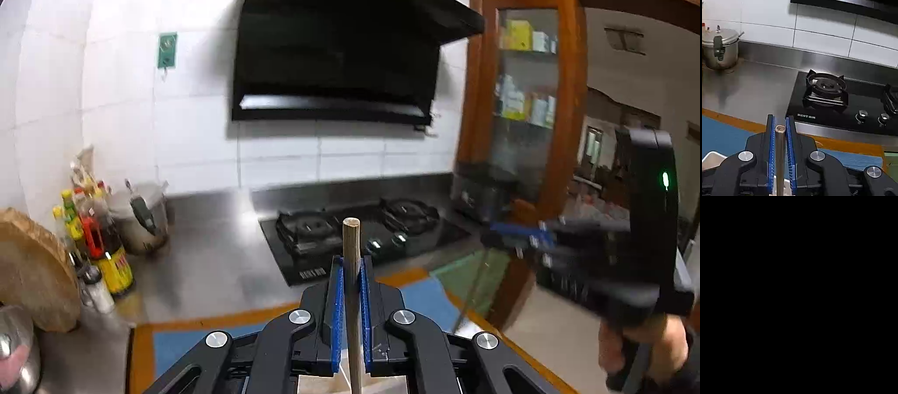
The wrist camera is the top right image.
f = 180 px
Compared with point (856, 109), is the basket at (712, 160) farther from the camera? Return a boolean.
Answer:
false
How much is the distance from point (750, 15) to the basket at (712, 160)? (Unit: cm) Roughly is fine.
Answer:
88
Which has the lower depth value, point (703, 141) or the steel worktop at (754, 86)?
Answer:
point (703, 141)
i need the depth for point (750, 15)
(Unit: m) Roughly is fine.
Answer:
0.96
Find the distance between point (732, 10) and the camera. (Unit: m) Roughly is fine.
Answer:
0.94
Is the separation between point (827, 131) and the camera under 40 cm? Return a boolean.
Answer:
false
